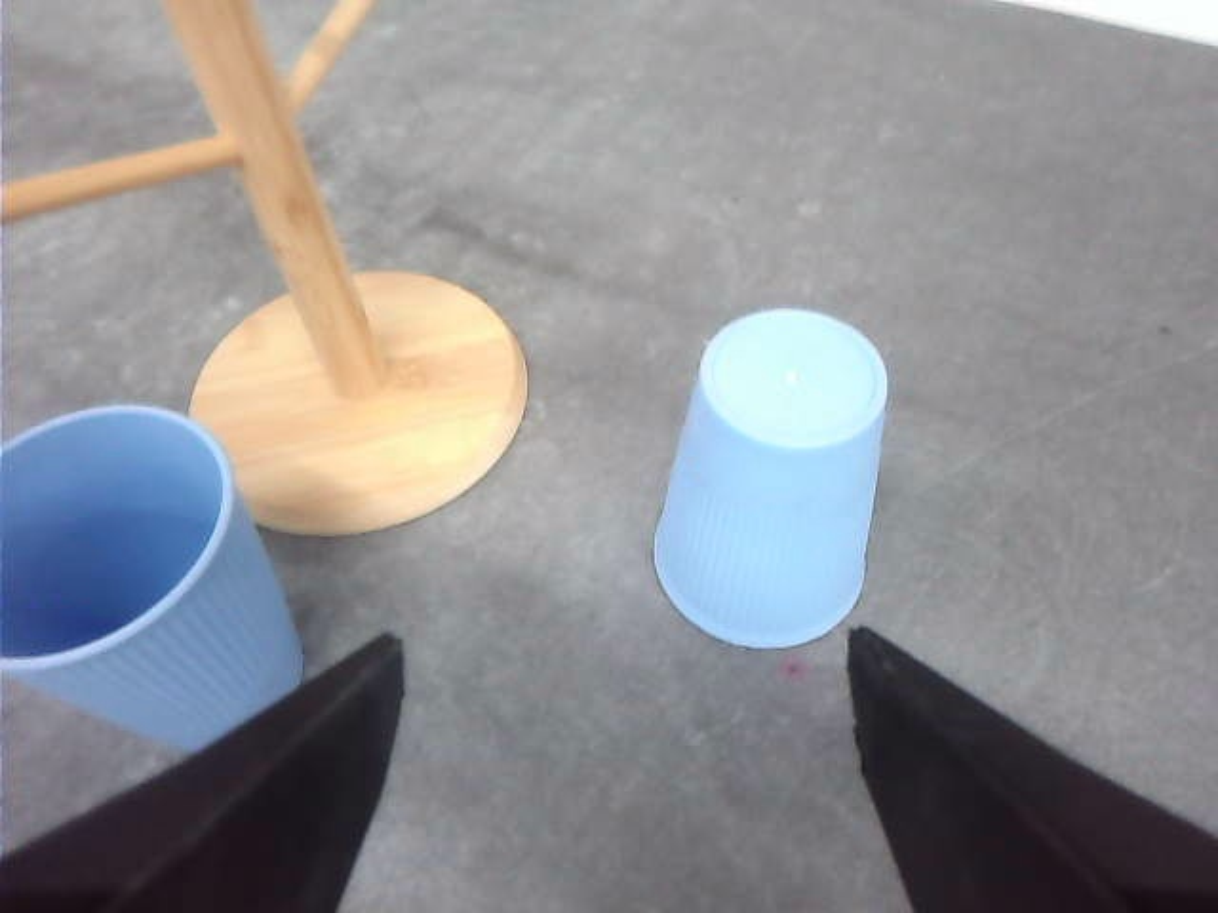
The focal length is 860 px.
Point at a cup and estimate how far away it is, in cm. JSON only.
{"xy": [120, 495], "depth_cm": 28.1}
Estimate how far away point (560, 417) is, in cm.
39.5
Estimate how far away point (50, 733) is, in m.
0.31
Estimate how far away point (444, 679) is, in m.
0.32
